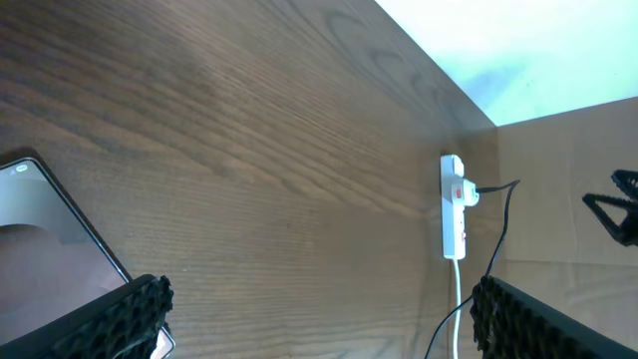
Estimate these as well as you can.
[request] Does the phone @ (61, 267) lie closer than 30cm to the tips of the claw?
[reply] yes
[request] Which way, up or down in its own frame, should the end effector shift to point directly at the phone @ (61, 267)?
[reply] down
